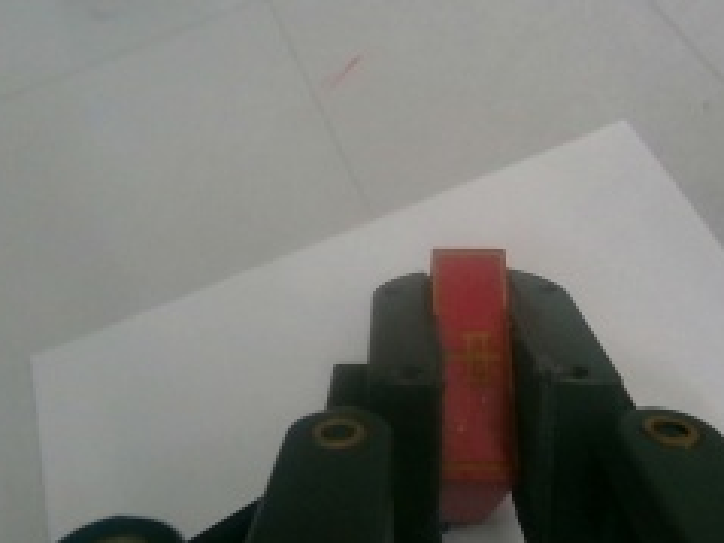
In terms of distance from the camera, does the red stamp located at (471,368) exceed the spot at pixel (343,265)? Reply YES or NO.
NO.
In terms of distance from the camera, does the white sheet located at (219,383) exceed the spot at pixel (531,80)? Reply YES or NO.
NO.
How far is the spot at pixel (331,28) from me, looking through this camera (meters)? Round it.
Its depth is about 0.19 meters.
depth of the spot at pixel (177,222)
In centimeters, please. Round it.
It's 16 centimeters away.
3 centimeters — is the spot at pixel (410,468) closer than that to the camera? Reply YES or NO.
NO.
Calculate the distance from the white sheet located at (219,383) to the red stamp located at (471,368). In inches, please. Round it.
Around 3 inches.
